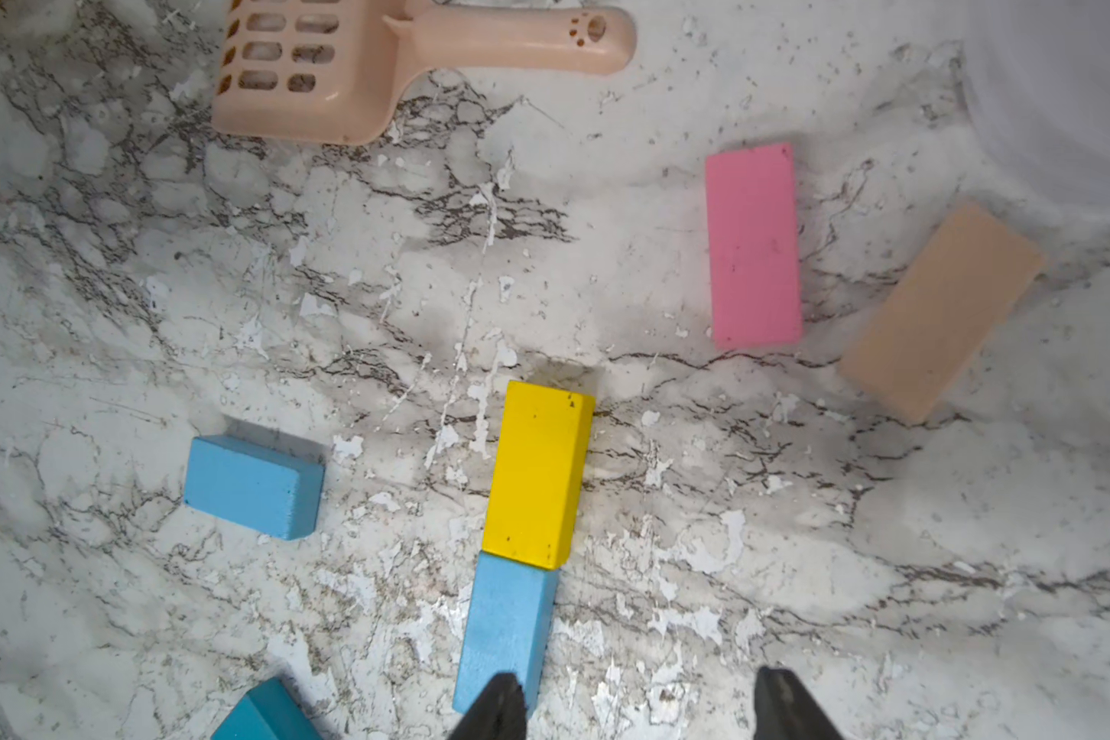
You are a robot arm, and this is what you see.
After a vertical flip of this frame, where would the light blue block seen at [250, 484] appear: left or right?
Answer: Left
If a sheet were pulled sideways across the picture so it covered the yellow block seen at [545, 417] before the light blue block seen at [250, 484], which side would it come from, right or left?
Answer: Right
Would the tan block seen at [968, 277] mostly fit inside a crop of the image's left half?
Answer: No
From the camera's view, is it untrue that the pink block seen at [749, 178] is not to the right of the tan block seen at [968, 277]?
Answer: No
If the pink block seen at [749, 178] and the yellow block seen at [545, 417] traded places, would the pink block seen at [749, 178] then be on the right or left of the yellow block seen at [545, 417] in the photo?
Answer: Left
